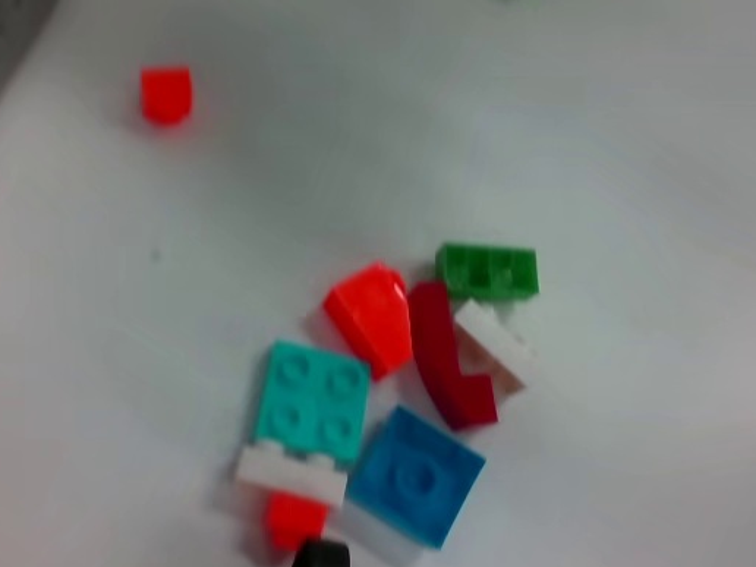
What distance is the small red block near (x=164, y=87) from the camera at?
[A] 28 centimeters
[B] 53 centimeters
[A] 28 centimeters
